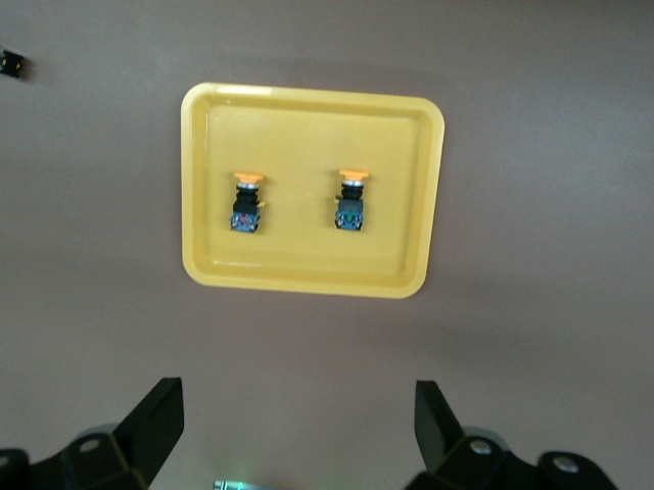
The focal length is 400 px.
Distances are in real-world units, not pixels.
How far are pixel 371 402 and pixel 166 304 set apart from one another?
0.346 m

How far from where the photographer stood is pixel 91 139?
530 millimetres

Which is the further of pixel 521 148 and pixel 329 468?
pixel 329 468

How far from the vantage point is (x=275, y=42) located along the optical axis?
0.502 m

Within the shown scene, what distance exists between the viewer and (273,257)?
56.6 centimetres

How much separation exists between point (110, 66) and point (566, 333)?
73.8 centimetres

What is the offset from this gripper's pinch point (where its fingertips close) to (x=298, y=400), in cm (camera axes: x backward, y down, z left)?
(-45.1, 18.1, 3.7)

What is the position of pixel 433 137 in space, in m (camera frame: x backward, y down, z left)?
(-0.503, -0.139, -0.133)

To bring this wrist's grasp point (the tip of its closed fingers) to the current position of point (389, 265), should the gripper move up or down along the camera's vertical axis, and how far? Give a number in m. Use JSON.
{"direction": "up", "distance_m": 0.032}

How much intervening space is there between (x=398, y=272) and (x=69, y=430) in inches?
22.92

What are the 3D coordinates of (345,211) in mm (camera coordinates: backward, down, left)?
(-518, -46, -21)

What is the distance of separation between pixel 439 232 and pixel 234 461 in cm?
49.3

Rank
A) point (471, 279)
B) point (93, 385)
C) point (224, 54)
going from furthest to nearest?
1. point (93, 385)
2. point (471, 279)
3. point (224, 54)

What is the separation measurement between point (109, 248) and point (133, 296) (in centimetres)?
7.7

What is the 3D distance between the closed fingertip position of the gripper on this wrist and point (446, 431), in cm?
6.7

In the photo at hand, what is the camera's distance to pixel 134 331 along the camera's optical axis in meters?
0.592

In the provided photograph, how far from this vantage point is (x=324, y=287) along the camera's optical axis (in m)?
0.550

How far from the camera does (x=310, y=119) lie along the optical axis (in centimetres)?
52.3

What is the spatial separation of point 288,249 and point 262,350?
0.533 ft

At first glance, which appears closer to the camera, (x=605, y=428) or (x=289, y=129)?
(x=289, y=129)

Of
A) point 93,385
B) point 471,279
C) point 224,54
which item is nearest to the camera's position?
point 224,54

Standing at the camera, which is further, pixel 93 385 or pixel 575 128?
pixel 93 385

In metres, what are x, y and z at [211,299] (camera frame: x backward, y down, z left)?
(-0.579, 0.078, 0.174)

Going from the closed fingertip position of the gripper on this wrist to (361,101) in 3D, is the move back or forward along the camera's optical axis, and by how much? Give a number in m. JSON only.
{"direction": "forward", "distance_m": 0.329}

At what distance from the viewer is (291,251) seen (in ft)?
1.849

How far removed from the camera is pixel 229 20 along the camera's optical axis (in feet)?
1.629

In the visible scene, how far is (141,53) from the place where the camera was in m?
0.506
